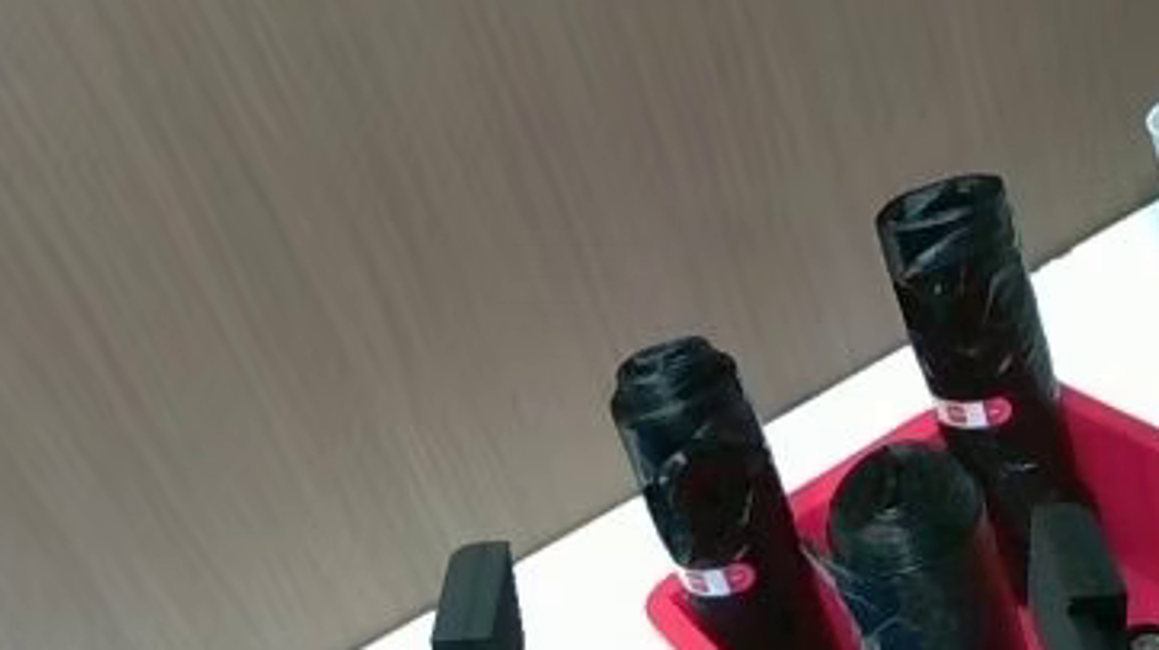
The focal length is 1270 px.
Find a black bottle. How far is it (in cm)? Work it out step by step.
Pixel: (686, 417)
Edge pixels: (679, 578), (795, 533)
Size in the image = √((795 − 679)² + (578 − 533)²) = 124 px
True size ≈ 4.0 cm
Distance from the camera = focal length × true size / size in the image = 1270 × 4.0 / 124 = 41.0 cm
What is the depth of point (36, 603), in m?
0.520
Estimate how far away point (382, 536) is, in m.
0.581
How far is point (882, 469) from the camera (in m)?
0.307
